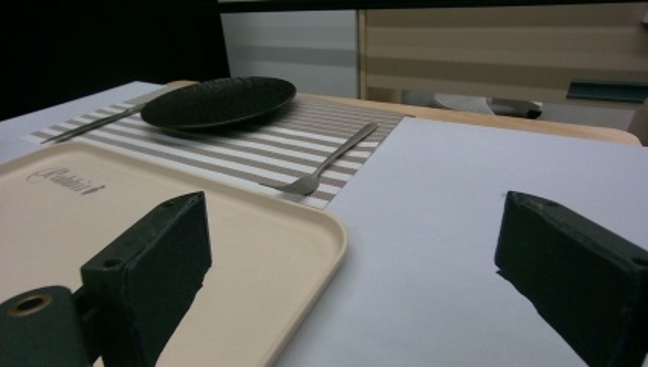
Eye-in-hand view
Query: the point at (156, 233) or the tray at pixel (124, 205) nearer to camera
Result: point at (156, 233)
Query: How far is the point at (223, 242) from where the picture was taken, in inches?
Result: 9.2
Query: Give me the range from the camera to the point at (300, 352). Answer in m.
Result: 0.163
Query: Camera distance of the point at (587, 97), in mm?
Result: 1127
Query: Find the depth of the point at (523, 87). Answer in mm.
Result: 1209
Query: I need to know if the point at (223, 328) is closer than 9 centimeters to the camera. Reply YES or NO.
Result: NO
